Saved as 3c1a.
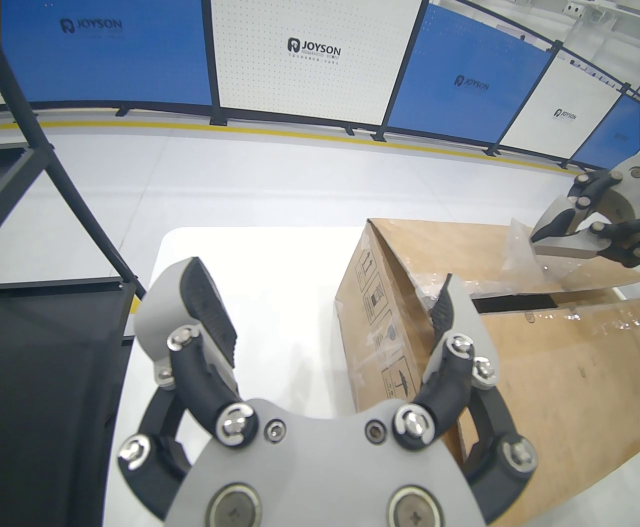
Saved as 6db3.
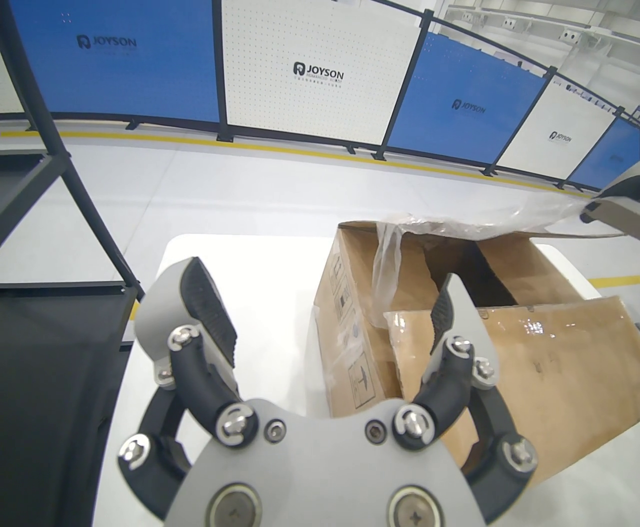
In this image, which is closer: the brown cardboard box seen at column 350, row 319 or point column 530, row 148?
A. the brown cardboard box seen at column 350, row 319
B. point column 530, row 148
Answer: A. the brown cardboard box seen at column 350, row 319
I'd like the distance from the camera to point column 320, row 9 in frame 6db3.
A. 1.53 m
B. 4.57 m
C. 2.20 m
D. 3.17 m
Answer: A. 1.53 m
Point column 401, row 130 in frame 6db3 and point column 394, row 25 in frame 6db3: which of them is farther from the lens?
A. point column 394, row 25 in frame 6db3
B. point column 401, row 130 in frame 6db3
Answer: B. point column 401, row 130 in frame 6db3
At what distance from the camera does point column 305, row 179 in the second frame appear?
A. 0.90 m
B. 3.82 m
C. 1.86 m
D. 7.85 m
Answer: C. 1.86 m
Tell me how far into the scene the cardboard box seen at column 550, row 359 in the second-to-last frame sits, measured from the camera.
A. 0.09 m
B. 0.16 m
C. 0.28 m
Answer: B. 0.16 m
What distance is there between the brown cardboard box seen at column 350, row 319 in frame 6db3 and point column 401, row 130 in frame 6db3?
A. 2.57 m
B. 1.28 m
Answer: A. 2.57 m
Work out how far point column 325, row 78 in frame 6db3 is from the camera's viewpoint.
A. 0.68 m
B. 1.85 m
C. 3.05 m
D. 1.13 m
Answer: B. 1.85 m
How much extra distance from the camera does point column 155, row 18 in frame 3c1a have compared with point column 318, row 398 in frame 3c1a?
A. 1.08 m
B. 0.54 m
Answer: A. 1.08 m
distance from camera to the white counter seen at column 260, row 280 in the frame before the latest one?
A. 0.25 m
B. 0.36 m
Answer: B. 0.36 m
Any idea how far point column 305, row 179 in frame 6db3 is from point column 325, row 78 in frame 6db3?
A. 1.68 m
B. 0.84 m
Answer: B. 0.84 m
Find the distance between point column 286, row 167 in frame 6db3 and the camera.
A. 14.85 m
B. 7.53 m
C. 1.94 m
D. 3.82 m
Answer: C. 1.94 m
